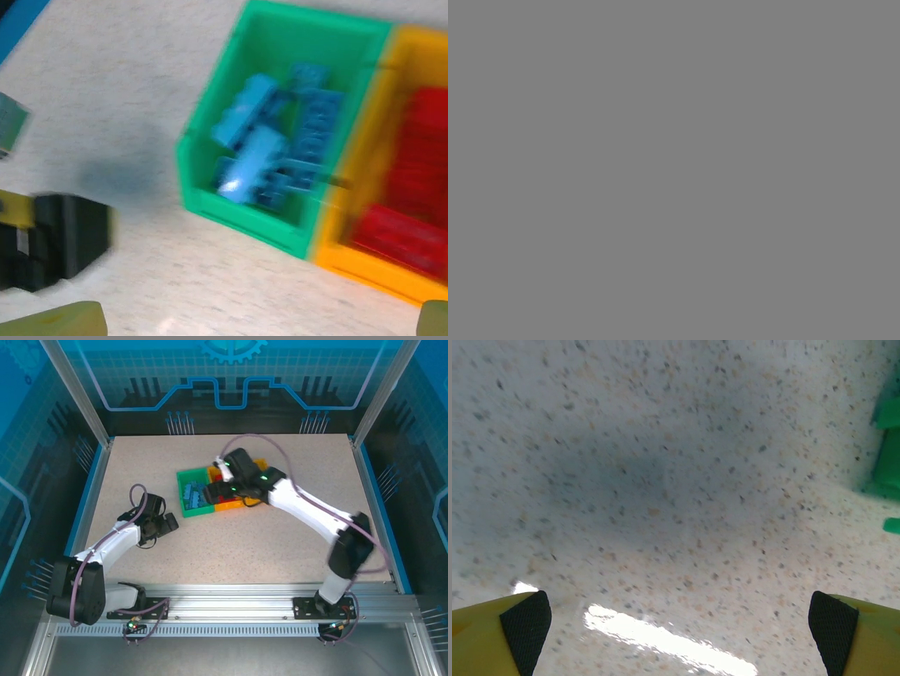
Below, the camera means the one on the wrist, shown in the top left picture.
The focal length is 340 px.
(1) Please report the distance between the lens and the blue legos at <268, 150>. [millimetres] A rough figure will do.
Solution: Approximately 268 mm
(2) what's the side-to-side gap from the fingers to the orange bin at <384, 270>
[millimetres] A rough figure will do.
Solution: 88 mm right
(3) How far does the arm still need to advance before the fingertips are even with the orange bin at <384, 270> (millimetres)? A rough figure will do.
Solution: Approximately 119 mm
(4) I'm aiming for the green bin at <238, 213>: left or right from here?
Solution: Left
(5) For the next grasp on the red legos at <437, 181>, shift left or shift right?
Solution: Right
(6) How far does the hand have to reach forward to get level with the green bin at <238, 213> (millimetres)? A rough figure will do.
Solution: Approximately 174 mm
